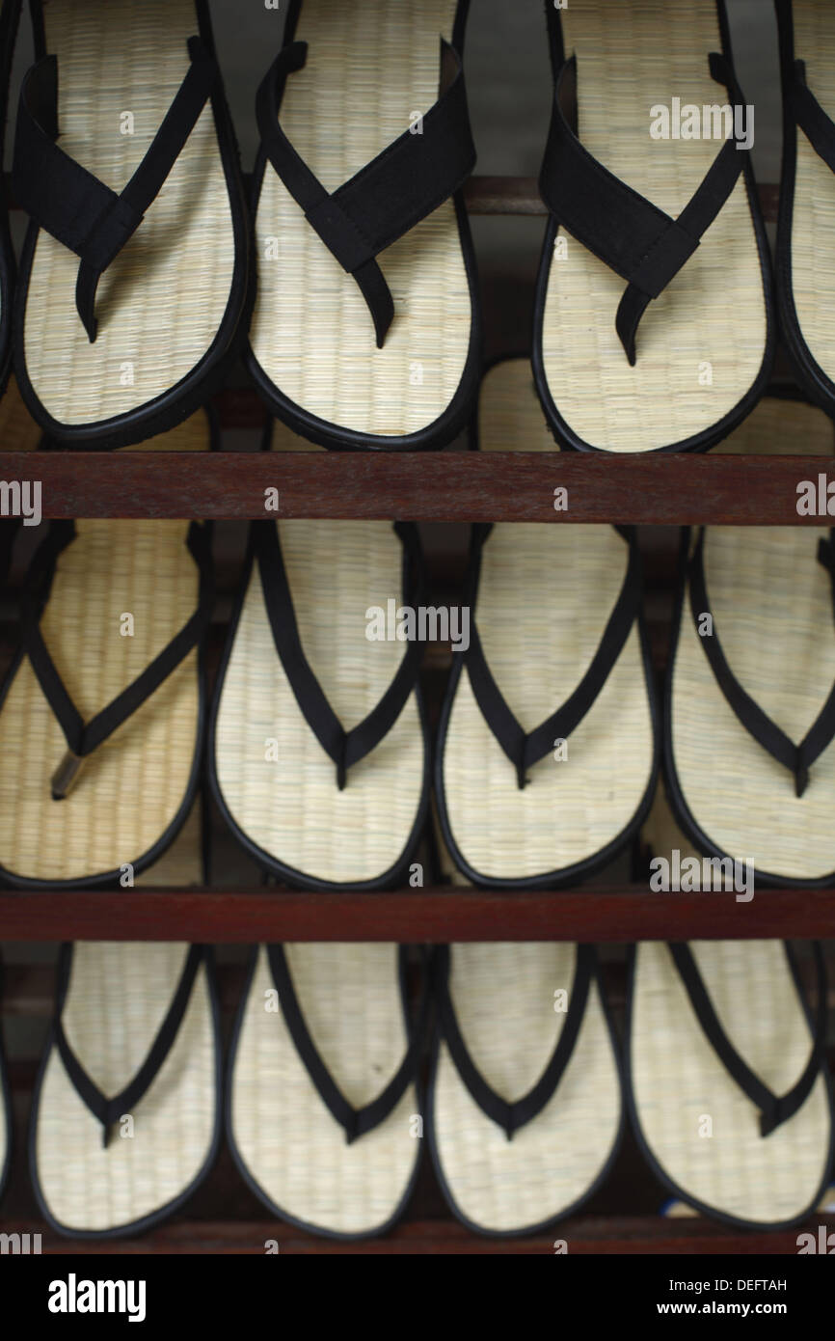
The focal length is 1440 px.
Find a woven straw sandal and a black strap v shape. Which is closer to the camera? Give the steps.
Woven straw sandal: pixel (540, 666), depth ≈ 67.6 cm
Black strap v shape: pixel (628, 209), depth ≈ 56.9 cm
Comparison: 56.9 < 67.6
Closer to the camera: black strap v shape
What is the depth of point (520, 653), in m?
0.678
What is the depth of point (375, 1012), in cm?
71.1
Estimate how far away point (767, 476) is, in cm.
53.7
